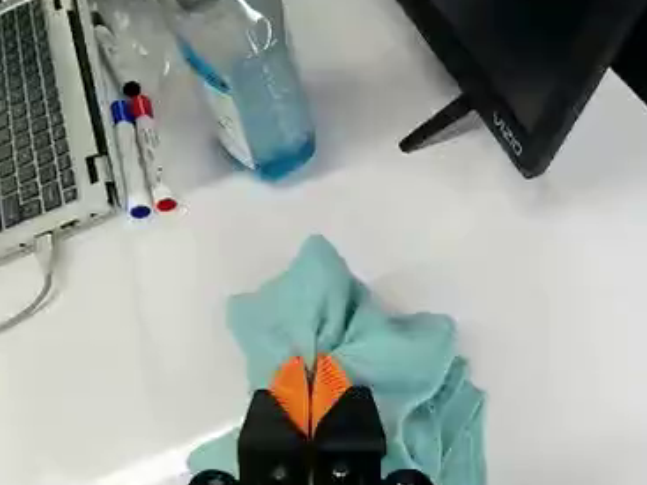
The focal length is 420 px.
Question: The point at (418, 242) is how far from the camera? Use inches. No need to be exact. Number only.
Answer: 12

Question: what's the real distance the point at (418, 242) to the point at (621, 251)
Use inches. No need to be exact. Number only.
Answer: 5

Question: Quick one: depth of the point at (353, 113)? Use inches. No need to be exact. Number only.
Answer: 14

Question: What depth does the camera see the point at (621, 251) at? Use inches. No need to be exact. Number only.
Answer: 11

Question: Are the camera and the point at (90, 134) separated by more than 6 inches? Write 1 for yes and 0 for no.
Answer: 1

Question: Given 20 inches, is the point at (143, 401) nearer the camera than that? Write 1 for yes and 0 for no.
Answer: 1

